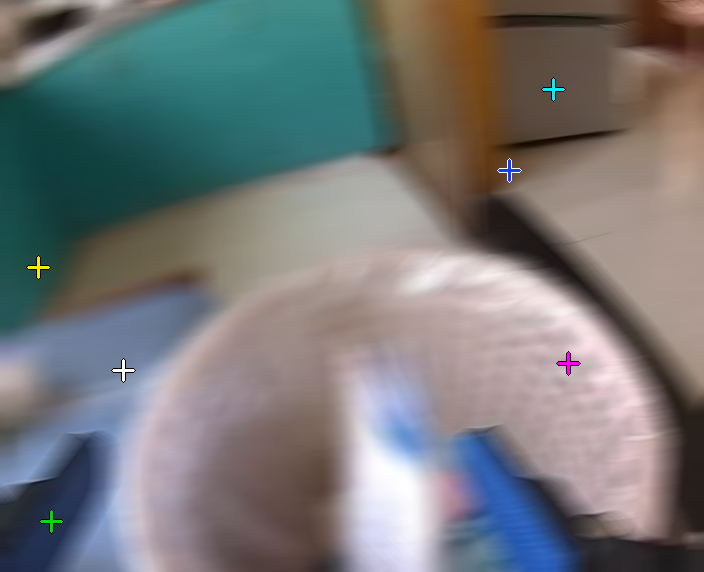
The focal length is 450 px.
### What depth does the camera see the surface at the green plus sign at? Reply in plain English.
From the lens, the surface at the green plus sign is about 68 millimeters away.

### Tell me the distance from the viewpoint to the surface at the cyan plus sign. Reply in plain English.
The z-distance from the camera to the surface at the cyan plus sign is 1412 millimeters.

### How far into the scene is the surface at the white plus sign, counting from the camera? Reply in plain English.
The surface at the white plus sign lies at roughly 329 millimeters from the camera.

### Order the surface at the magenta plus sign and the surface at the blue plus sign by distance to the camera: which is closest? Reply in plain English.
Measured from the camera, the closer of the surface at the magenta plus sign and the surface at the blue plus sign is the surface at the magenta plus sign.

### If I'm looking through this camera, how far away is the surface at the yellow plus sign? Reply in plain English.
The distance from the camera to the surface at the yellow plus sign is 1195 millimeters.

